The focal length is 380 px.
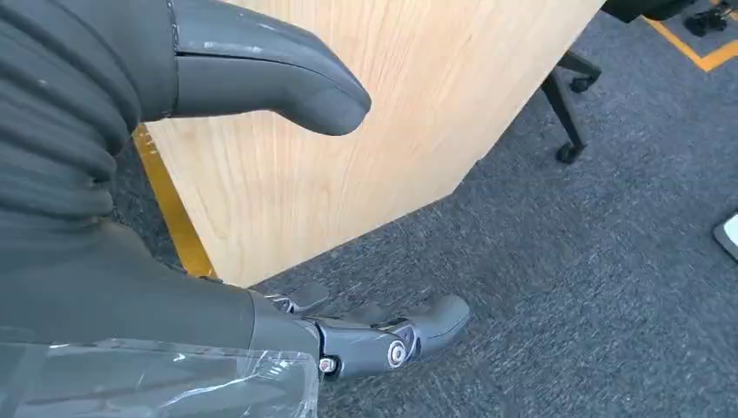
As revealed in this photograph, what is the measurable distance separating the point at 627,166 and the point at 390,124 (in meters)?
1.168

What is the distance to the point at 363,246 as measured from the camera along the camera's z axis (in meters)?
0.910

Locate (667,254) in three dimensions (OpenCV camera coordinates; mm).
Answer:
(932, 135, 1164)

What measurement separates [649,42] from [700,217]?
38.50 inches

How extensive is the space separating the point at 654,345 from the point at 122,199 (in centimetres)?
138.4

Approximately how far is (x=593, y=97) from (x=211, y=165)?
59.90 inches

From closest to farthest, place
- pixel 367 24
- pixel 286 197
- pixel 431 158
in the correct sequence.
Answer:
pixel 367 24
pixel 286 197
pixel 431 158

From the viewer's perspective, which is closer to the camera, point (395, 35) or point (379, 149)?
point (395, 35)

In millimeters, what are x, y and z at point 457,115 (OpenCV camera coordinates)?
(146, -160, 627)

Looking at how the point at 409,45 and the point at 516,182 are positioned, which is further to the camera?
the point at 516,182

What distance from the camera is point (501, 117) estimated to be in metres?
0.739

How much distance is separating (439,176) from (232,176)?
20.53 inches

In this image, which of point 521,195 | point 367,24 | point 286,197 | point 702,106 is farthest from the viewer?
point 702,106

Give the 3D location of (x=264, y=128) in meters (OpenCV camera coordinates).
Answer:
(-0.112, -0.088, 0.400)

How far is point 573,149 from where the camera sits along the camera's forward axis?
1.175 m

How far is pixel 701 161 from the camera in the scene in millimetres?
1439

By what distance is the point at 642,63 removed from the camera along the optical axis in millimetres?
1666

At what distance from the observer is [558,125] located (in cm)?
130.4

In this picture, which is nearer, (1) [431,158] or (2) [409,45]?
(2) [409,45]

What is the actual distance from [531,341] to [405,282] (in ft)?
1.120

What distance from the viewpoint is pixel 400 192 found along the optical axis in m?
0.809

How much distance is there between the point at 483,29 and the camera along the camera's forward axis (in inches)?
17.88

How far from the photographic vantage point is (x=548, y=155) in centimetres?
122.4
